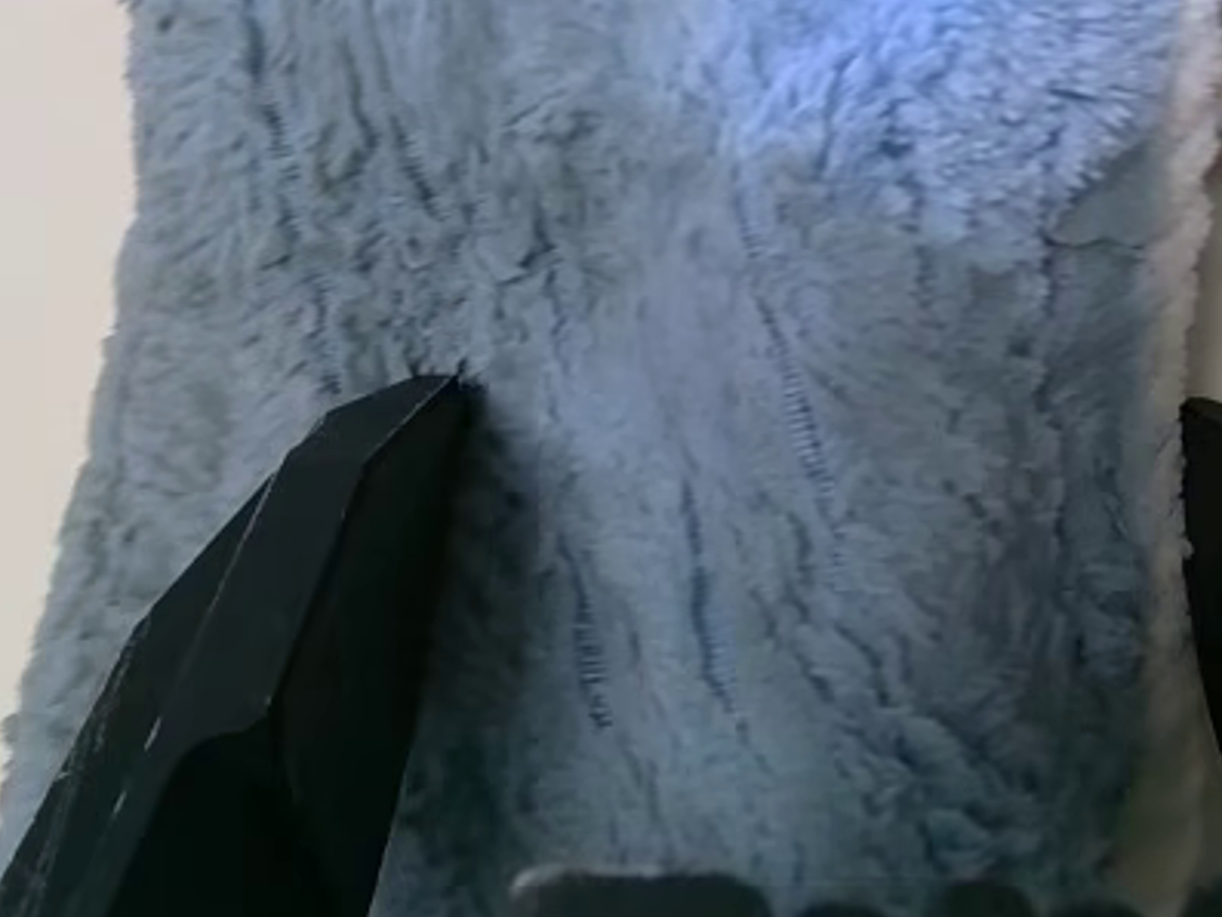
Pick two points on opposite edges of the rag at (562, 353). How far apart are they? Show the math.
True size ≈ 11.2 cm
Edge pixels: (117, 280), (1177, 454)
Size in pixels = √((1177 - 117)² + (454 - 280)²) = 1074 px
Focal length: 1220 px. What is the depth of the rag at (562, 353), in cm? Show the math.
Depth = focal length × true size / size in pixels = 1220 × 11.2 / 1074 = 12.7 cm
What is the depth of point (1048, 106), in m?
0.114
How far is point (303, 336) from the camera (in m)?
0.125
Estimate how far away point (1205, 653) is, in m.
0.111
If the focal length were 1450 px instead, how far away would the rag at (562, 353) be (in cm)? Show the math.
Depth = focal length × true size / size in pixels = 1450 × 11.2 / 1074 = 15.1 cm
